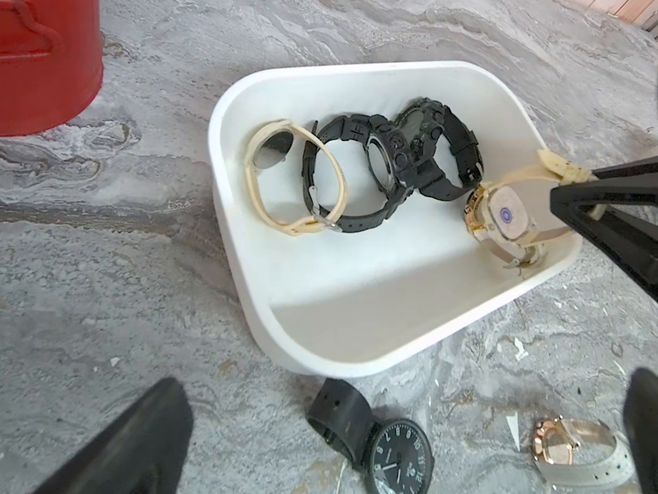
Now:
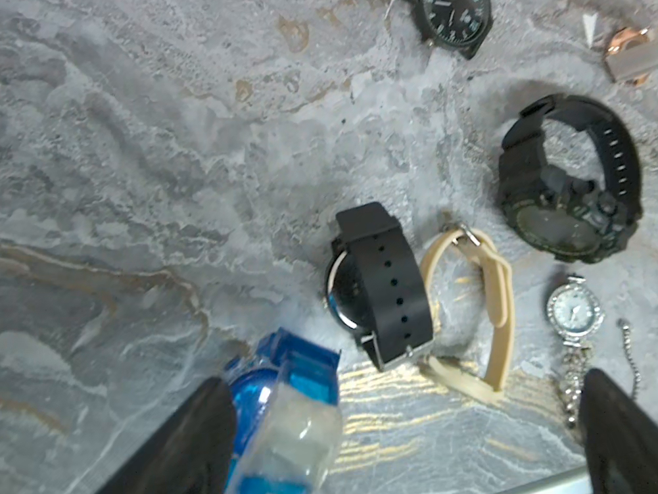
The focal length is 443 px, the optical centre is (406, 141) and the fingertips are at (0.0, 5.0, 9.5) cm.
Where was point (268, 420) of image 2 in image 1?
out of view
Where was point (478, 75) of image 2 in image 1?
out of view
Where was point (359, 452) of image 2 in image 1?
out of view
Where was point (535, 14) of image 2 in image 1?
[467, 433]
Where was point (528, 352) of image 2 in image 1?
out of view
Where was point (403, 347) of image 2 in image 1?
out of view
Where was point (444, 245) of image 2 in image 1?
out of view
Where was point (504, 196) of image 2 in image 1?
out of view
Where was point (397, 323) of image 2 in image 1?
out of view
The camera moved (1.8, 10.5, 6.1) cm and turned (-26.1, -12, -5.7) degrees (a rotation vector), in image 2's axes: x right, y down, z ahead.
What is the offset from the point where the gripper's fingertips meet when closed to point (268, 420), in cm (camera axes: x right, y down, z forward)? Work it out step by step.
In image 1: out of view, so can't triangulate
Depth ≈ 12.3 cm
Right of the camera ≈ -3.8 cm
Down from the camera ≈ 7.2 cm
Offset = (right, down, depth) - fingertips = (-3.8, 7.2, 12.3) - (0.0, 5.0, 9.5) = (-3.8, 2.2, 2.8) cm
Would the fingertips close on that exact spot? no
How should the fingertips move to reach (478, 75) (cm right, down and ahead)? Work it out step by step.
In image 1: out of view, so can't triangulate
Depth ≈ 22.9 cm
Right of the camera ≈ 3.7 cm
Down from the camera ≈ -3.2 cm
Offset = (right, down, depth) - fingertips = (3.7, -3.2, 22.9) - (0.0, 5.0, 9.5) = (3.7, -8.2, 13.4) cm
Would the fingertips close on that exact spot? no
